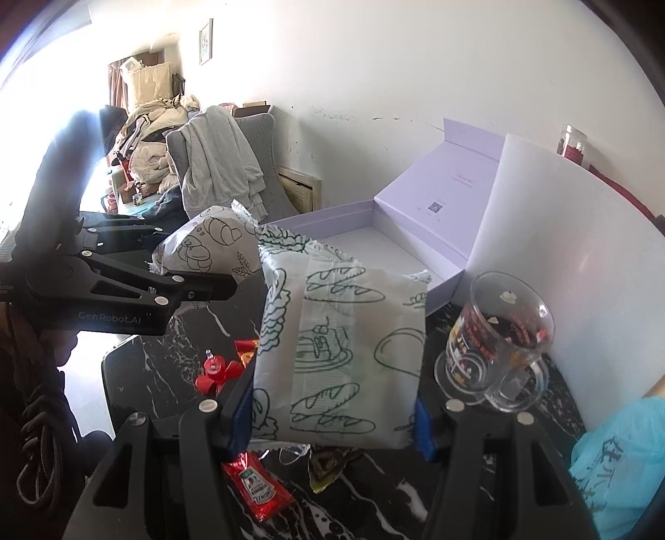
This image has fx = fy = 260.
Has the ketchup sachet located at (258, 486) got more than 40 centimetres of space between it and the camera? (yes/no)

No

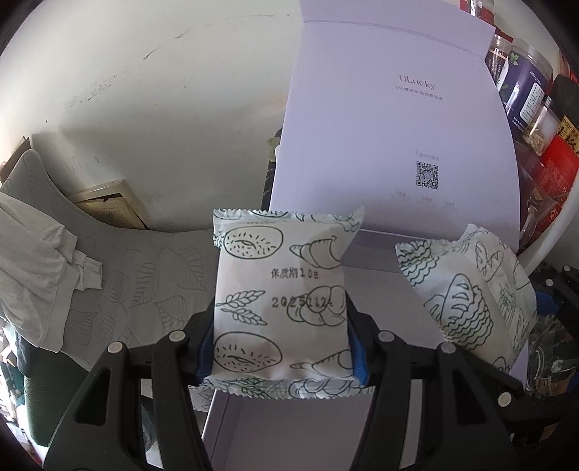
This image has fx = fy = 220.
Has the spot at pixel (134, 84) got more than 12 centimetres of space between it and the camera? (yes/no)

Yes

